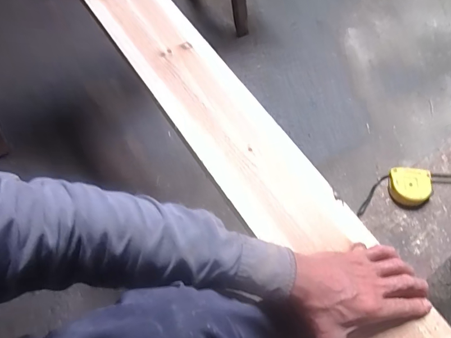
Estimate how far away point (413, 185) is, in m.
0.521
